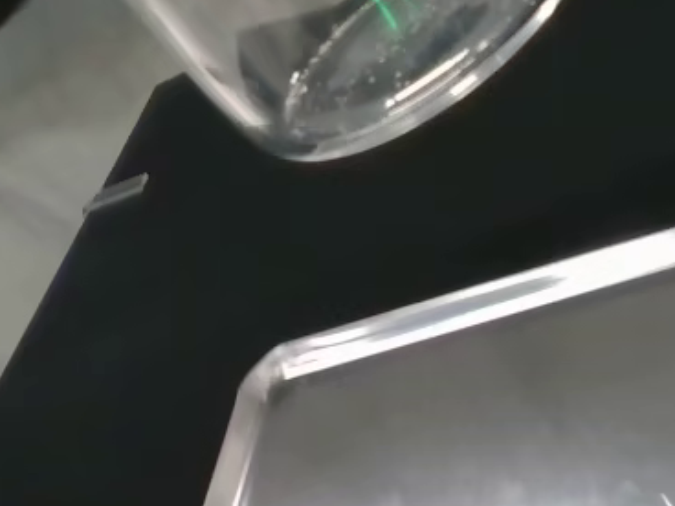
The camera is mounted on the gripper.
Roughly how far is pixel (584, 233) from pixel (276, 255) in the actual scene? 176 mm
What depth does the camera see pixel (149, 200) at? 708 mm
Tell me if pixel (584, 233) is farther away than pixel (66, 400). No
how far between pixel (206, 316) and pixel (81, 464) 94 mm
